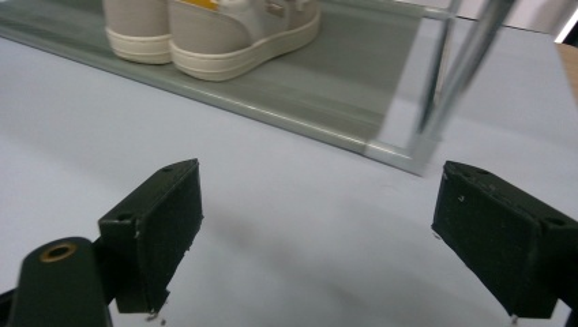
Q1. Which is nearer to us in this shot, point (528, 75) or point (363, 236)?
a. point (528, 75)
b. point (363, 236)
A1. b.

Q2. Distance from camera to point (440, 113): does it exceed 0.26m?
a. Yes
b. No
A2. b.

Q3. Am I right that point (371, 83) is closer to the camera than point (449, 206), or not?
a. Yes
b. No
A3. b.

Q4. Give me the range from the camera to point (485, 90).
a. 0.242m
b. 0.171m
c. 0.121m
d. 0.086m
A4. a.

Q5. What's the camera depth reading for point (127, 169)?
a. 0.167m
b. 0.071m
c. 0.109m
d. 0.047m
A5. a.

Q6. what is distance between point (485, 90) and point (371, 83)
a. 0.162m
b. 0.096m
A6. b.

